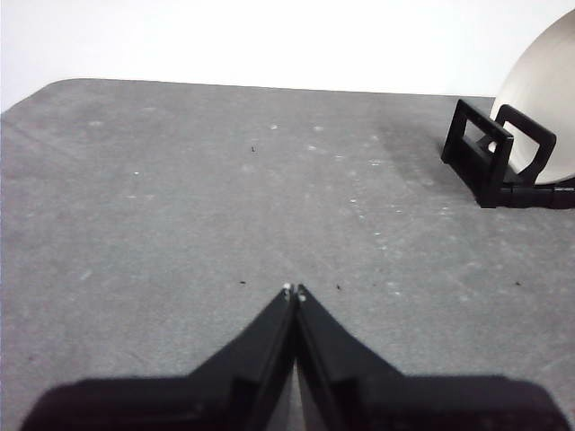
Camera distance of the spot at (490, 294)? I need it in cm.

~31.3 cm

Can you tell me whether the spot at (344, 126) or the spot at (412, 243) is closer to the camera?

the spot at (412, 243)

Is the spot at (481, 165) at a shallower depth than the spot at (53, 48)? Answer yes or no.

yes

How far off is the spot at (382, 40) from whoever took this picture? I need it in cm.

~71.2 cm

